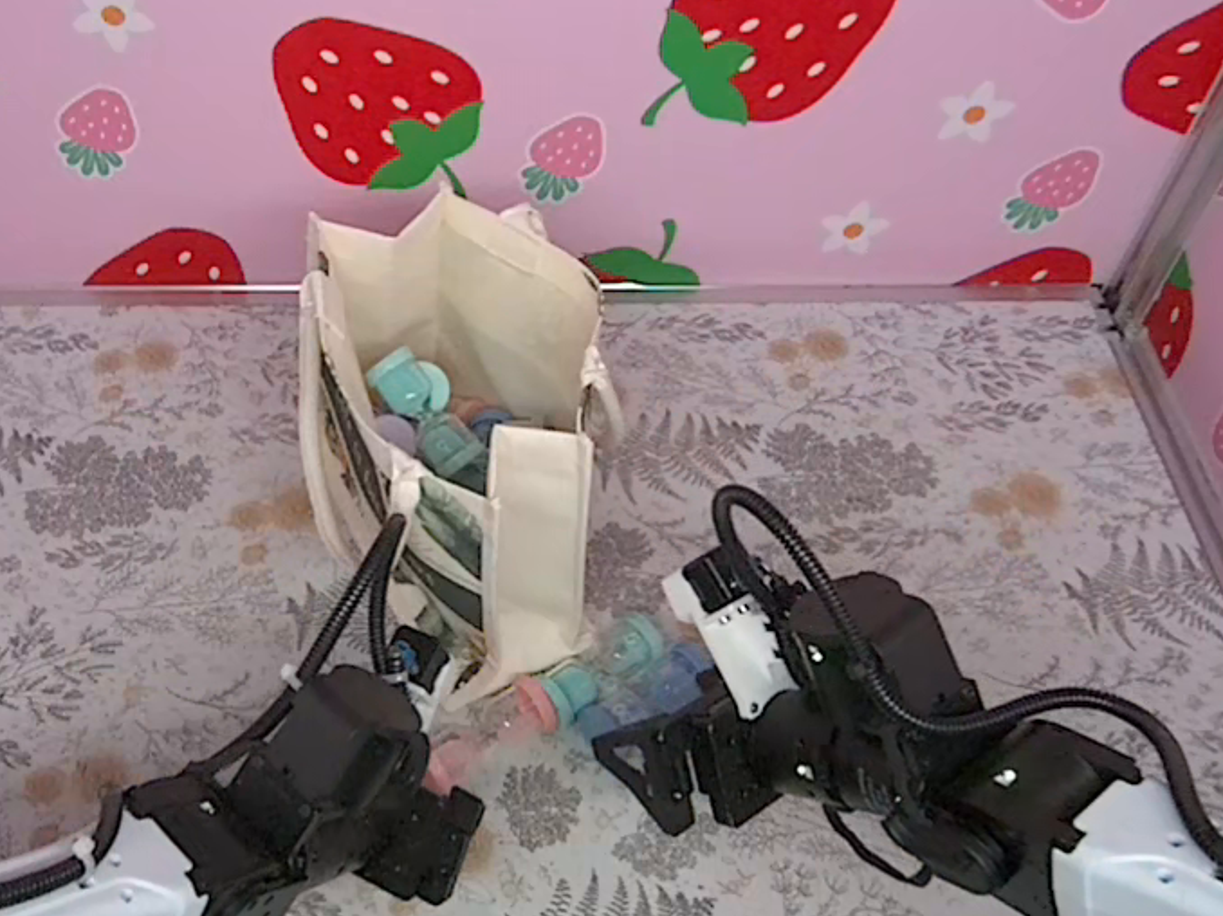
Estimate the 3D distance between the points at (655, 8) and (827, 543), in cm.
45.3
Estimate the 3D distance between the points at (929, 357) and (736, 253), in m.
0.200
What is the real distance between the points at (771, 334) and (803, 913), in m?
0.531
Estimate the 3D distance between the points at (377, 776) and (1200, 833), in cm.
37.2
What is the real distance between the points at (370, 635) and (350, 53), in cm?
53.6
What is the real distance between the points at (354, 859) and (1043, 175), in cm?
87.4
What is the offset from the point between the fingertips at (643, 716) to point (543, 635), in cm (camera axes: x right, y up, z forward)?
-4.9, 2.5, 16.2
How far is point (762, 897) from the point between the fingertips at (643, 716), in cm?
17.4
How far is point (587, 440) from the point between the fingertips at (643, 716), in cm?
17.7
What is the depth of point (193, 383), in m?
1.178
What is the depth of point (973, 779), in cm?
60.7
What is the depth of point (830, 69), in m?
1.094
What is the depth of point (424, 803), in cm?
76.5
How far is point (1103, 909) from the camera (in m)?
0.554
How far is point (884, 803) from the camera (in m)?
0.664
